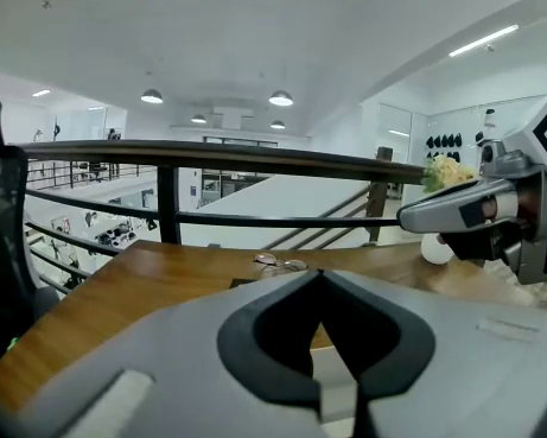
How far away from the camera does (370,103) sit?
8.142ft

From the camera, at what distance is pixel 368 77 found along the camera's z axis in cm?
178.6

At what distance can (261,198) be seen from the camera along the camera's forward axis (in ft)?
6.841

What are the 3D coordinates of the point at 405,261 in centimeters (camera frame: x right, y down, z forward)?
(36.3, 13.8, 42.5)

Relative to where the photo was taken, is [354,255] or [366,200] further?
[366,200]

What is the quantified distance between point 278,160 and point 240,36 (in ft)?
12.212

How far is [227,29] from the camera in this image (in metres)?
2.164

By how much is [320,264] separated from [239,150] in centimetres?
37.1

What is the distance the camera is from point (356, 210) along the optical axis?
2114 mm

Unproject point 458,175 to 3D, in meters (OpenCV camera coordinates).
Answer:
(0.437, -0.088, 0.277)

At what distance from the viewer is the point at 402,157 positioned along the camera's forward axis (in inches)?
117.20

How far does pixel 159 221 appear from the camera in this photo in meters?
0.564

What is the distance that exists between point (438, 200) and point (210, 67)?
516.9cm

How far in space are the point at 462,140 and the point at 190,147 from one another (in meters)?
3.893

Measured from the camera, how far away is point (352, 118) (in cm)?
293.1

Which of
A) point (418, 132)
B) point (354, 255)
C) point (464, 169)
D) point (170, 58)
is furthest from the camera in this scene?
point (170, 58)

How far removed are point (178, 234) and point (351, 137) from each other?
347.4 centimetres

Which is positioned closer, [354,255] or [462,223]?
[462,223]

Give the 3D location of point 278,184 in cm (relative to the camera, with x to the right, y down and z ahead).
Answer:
(4.8, -39.2, 204.1)

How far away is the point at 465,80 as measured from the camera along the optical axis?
1336 mm

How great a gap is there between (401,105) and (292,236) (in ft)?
10.899

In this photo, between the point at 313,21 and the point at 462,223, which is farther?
the point at 313,21

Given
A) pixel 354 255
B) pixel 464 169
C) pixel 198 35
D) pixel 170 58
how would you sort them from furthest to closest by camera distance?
pixel 170 58 > pixel 198 35 > pixel 354 255 > pixel 464 169
